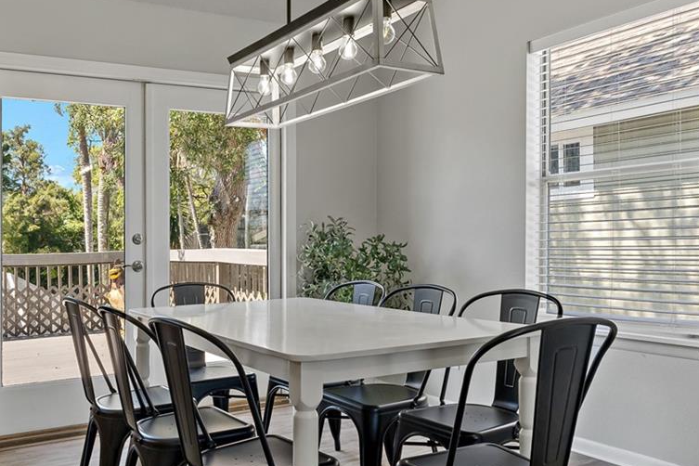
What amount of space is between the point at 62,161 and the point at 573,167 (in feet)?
9.14

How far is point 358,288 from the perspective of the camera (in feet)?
12.4

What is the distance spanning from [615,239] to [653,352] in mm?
574

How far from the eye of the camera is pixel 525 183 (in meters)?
4.10

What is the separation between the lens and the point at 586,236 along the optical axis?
12.8ft

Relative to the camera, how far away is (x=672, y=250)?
352cm

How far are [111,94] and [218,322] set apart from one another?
80.9 inches

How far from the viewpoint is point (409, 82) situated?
241 cm

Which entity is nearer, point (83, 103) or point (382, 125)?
point (83, 103)

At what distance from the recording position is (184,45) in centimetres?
436

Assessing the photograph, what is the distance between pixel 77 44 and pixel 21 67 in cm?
35

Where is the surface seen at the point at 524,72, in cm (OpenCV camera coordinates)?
(94, -88, 410)

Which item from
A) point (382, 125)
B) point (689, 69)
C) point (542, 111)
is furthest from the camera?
point (382, 125)

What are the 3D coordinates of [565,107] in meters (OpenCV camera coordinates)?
(1.12, -0.66, 3.98)

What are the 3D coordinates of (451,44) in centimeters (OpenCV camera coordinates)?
(61, -117, 458)

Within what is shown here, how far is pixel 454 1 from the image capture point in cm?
455

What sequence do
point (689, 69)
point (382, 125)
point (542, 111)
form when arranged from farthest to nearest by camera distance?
point (382, 125) > point (542, 111) > point (689, 69)

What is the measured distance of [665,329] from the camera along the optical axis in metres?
3.55

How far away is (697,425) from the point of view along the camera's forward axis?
3.36 metres

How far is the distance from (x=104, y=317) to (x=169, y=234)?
2112mm

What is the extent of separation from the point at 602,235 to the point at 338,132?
1.93 meters

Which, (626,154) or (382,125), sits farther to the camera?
(382,125)

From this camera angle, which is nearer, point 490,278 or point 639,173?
point 639,173
